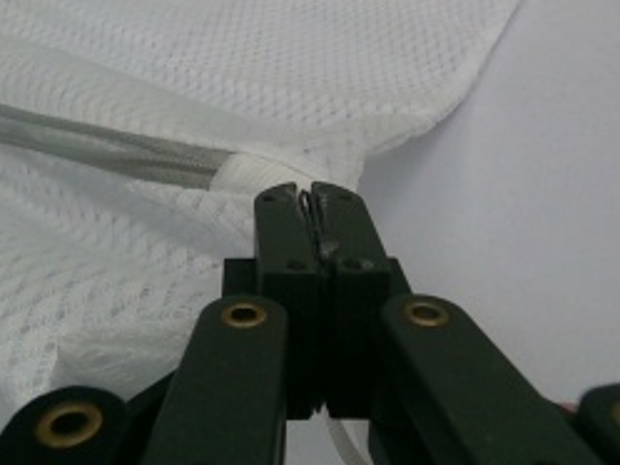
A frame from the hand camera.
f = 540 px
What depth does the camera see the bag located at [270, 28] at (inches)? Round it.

roughly 12 inches

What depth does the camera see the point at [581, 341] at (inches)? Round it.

roughly 7 inches

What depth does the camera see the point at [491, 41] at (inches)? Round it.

roughly 12 inches

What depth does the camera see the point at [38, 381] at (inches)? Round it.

roughly 6 inches

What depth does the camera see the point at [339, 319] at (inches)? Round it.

roughly 3 inches

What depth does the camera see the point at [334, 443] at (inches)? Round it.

roughly 6 inches

